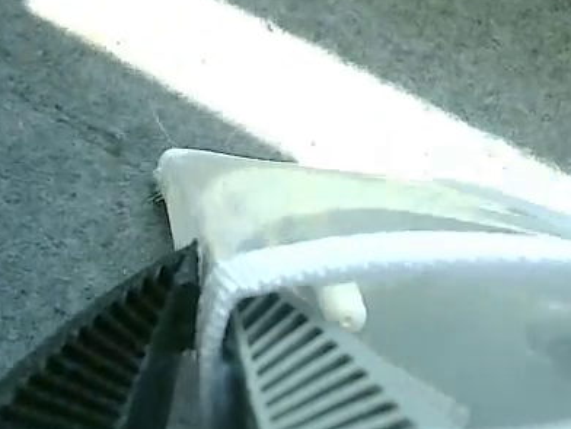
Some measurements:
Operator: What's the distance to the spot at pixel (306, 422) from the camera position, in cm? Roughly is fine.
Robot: 9 cm
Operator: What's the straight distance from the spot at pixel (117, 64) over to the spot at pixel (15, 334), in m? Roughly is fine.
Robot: 0.13 m
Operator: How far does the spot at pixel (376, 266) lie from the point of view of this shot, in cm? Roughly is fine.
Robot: 11 cm
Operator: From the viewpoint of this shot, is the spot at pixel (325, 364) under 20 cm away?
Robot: Yes
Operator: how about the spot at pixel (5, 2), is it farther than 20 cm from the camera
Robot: Yes
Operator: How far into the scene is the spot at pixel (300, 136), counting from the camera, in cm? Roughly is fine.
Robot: 32 cm
